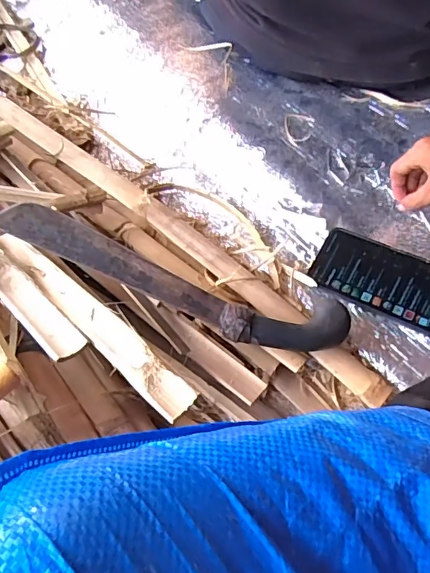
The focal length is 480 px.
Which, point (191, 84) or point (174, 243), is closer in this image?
point (174, 243)

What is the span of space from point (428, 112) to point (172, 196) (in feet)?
1.271

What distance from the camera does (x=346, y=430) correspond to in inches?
11.63

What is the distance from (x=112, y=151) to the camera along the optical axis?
2.335ft

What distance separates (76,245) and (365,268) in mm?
320

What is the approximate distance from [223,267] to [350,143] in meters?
0.278

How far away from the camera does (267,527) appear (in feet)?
0.758

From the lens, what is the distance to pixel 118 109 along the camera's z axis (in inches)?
29.66

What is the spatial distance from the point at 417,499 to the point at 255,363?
0.252 meters

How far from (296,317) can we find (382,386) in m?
0.114

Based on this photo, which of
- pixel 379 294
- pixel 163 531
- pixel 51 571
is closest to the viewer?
pixel 51 571

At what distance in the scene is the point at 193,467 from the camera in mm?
245

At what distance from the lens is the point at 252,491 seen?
24.2cm

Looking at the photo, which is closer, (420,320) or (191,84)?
(420,320)

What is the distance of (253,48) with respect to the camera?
70.6 cm

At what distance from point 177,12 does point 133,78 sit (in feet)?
0.589

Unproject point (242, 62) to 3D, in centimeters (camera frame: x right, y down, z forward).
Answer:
(4.2, -34.6, 77.3)

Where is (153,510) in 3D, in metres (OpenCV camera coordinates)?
(-0.028, 0.103, 0.215)

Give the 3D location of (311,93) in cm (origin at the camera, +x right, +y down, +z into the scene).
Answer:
(14.5, -28.8, 74.4)

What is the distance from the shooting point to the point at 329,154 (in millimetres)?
670

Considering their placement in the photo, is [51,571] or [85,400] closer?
[51,571]

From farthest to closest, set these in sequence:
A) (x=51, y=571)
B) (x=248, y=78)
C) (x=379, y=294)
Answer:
(x=248, y=78), (x=379, y=294), (x=51, y=571)

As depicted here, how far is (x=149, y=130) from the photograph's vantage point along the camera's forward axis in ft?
2.360
